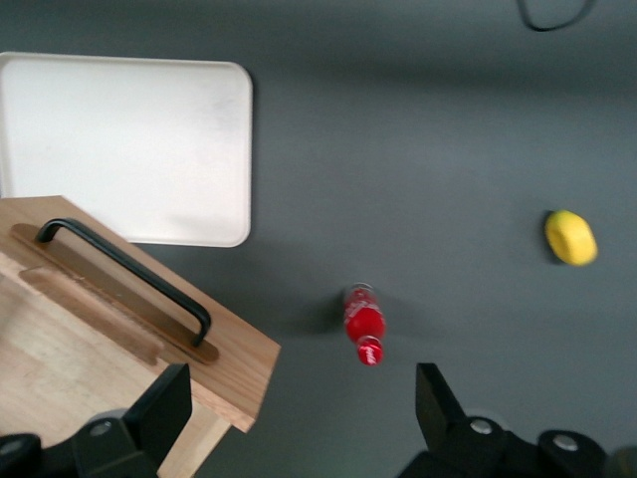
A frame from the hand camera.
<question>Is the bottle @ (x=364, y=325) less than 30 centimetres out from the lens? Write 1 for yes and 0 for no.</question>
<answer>0</answer>
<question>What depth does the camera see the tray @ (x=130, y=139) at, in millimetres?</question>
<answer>It's 574 millimetres away.</answer>
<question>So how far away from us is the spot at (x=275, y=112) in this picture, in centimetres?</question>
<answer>56.5 centimetres from the camera.</answer>
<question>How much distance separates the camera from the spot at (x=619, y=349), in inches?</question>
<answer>The camera is 24.8 inches from the spot at (x=619, y=349).</answer>
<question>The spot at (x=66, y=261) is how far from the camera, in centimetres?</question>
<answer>Somewhere near 31.5 centimetres.</answer>
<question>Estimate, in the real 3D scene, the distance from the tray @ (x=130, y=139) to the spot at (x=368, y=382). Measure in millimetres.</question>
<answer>They're about 542 millimetres apart.</answer>
